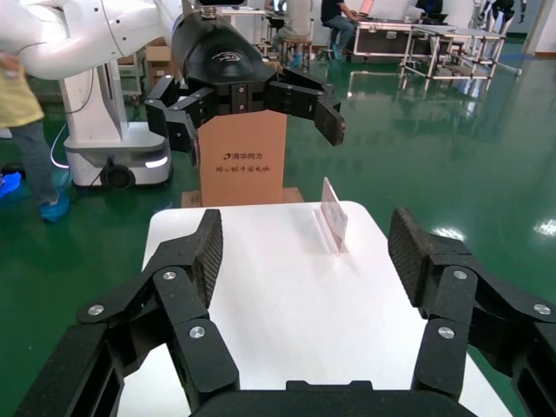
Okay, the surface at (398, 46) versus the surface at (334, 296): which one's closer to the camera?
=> Between the surface at (398, 46) and the surface at (334, 296), the one closer to the camera is the surface at (334, 296).
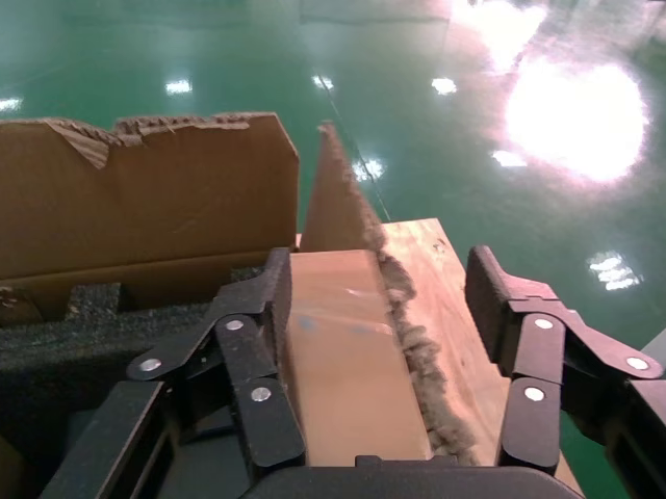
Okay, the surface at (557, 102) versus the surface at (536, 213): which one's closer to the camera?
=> Between the surface at (557, 102) and the surface at (536, 213), the one closer to the camera is the surface at (536, 213).
